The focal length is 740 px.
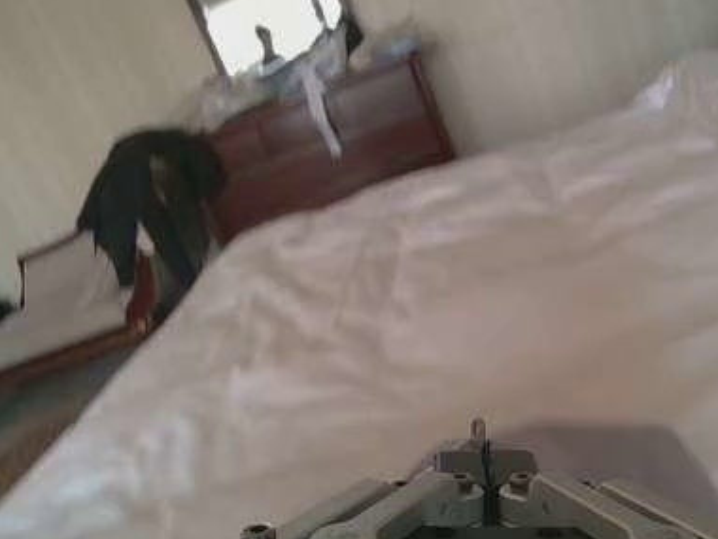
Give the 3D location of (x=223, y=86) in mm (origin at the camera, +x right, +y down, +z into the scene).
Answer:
(-592, -816, 3405)

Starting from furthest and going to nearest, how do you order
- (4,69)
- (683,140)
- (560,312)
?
(4,69) → (683,140) → (560,312)

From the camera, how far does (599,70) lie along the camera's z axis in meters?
3.574

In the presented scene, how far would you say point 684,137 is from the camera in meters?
1.238

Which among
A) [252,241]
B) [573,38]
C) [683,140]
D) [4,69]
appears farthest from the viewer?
[4,69]

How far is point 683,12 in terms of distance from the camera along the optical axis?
344.3 centimetres

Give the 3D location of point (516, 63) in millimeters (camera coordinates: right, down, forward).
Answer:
(780, -1016, 3612)

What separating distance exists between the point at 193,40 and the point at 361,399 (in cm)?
330.9

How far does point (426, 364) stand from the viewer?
0.809 meters

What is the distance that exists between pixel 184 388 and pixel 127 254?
93.70 inches

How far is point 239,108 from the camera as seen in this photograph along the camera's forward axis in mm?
3389

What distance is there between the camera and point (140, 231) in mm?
3215

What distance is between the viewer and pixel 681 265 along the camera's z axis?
2.475 ft

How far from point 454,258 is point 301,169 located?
7.712 feet

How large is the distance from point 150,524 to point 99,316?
2.832 m

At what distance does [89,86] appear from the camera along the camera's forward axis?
12.706 feet

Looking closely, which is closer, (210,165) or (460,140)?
(210,165)

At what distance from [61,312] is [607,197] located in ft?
9.931

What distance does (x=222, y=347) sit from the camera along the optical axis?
1.148m

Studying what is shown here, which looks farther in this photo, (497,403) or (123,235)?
(123,235)

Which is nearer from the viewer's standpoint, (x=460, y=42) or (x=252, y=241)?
(x=252, y=241)

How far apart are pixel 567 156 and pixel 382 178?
1.913 metres

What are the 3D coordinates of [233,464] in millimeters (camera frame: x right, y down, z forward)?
(-128, 201, 773)
